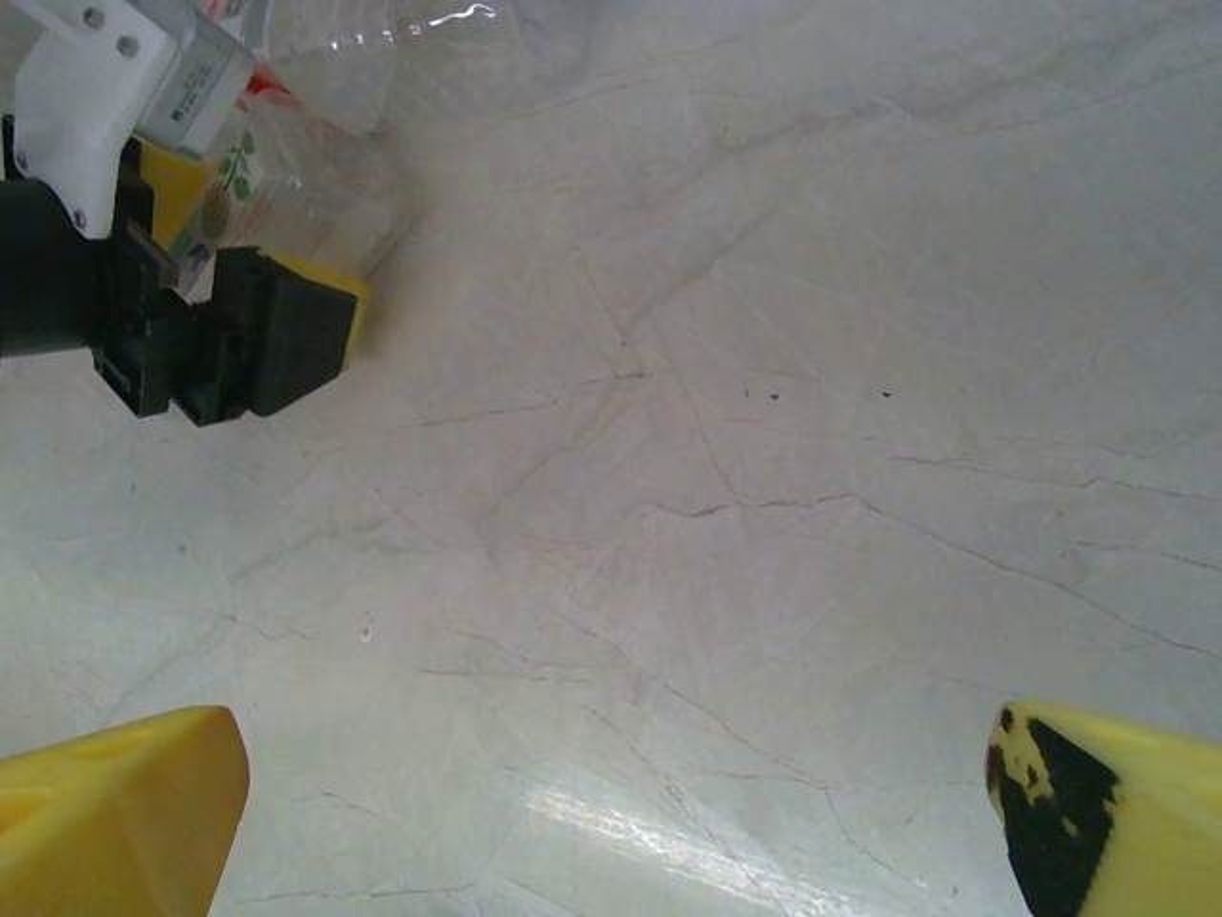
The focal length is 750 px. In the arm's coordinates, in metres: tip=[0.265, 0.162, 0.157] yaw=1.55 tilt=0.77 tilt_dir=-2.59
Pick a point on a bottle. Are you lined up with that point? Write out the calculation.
Bottle: at (371, 65)
Spot straight below the gripper: (843, 651)
Offset right in the image ≈ -0.187 m
Offset up in the image ≈ 0.249 m
Image right, in the arm's axes = (cos(yaw), sin(yaw)) = (cos(1.55), sin(1.55)) = (0.021, 1.000)
Image up, in the arm's axes = (-sin(yaw), cos(yaw)) = (-1.000, 0.021)
Move = offset right × image right + offset up × image up = -0.187 × (0.021, 1.000) + 0.249 × (-1.000, 0.021) = (-0.253, -0.182) m
New position = tip + move = (0.265, 0.162) + (-0.253, -0.182) = (0.012, -0.020) m
Length of the move = √((-0.253)² + (-0.182)²) = 0.312 m
Lined up (within 0.02 m)? 0.312 ≥ 0.02, so no
